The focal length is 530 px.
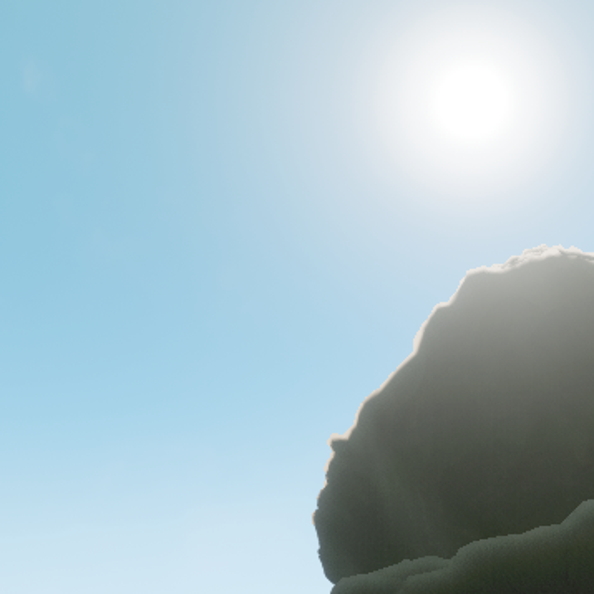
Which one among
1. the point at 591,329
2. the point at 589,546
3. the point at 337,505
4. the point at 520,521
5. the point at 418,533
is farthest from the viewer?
the point at 337,505

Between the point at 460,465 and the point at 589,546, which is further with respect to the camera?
the point at 460,465

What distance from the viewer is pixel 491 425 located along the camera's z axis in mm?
39959

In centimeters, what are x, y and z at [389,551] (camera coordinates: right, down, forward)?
(742, 2177, 4633)

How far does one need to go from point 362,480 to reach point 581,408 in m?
20.1

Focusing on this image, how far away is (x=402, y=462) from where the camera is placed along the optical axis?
43.4 meters

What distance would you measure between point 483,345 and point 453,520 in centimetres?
1257

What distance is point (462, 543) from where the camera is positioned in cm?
3845

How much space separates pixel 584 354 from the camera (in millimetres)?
39664

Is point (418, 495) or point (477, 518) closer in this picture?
point (477, 518)

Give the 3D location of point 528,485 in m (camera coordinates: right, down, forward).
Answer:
(14.71, 12.41, 36.94)

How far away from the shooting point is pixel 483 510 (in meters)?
37.1

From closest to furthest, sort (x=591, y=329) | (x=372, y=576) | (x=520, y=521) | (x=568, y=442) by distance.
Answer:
1. (x=372, y=576)
2. (x=520, y=521)
3. (x=568, y=442)
4. (x=591, y=329)

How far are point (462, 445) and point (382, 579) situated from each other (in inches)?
633

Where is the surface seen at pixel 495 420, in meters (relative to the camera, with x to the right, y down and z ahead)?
(13.69, 8.92, 40.00)

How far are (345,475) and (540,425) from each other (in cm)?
2076

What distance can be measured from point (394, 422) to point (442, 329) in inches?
336

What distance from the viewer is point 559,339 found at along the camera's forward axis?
40.2 metres

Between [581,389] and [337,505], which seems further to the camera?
[337,505]

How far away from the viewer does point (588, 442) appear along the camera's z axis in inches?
1500

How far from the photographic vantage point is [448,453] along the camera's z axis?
39.6m

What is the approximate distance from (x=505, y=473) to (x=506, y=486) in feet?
3.44

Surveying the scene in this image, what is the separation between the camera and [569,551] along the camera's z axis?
24062 millimetres
